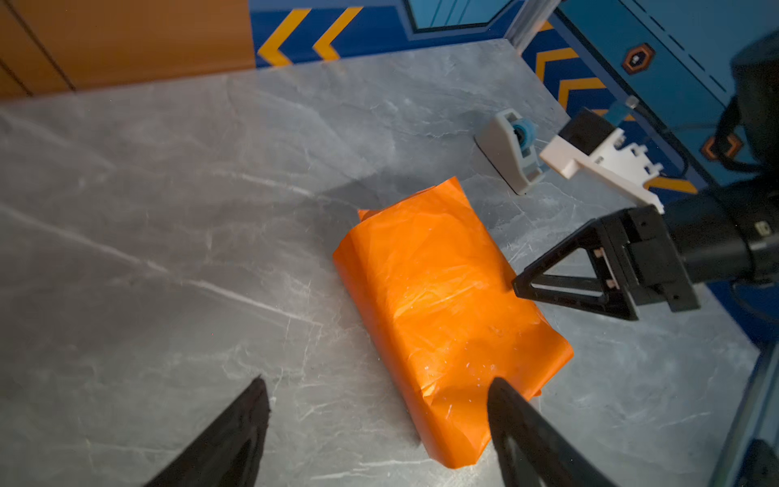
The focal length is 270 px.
What is the separation between the fingertips and the small white tape dispenser? I need it in cm. Answer: 40.3 centimetres.
